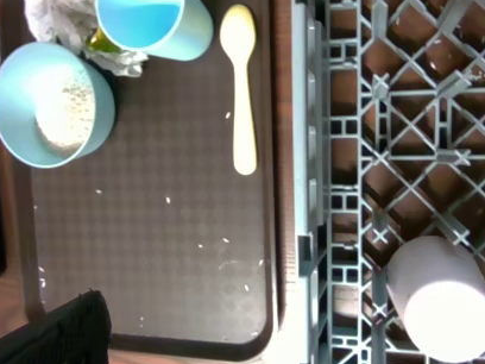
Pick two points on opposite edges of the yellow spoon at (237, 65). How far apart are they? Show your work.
Real size ≈ 15.8 cm
Endpoints: (237, 5), (239, 173)
Apparent size = √((239 - 237)² + (173 - 5)²) = 168 px
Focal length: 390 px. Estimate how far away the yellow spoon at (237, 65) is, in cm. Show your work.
Distance = focal length · real size / apparent size = 390 · 15.8 / 168 = 36.7 cm
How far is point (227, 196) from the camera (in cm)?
38.4
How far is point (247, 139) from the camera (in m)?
0.371
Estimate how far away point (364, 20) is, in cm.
32.8
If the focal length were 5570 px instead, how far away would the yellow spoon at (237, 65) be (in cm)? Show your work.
Distance = focal length · real size / apparent size = 5570 · 15.8 / 168 = 523.8 cm
